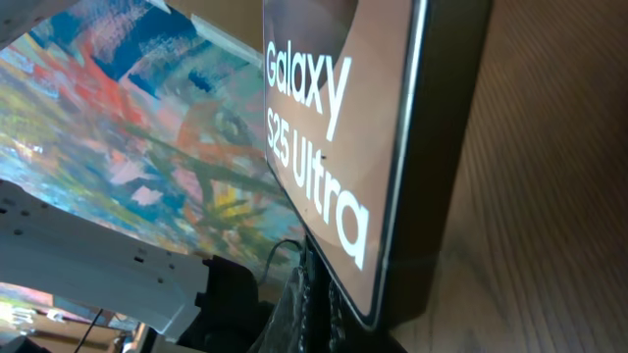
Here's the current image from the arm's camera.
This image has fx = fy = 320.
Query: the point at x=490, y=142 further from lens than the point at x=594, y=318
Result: Yes.
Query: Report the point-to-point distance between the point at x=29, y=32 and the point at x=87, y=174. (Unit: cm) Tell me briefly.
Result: I'd say 51.7 cm.
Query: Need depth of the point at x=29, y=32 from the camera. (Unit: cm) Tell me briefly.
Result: Approximately 73.3 cm.
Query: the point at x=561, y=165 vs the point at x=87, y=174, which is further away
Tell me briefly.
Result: The point at x=87, y=174, it's more distant.
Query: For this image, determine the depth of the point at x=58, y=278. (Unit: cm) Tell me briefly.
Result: 25.9 cm.
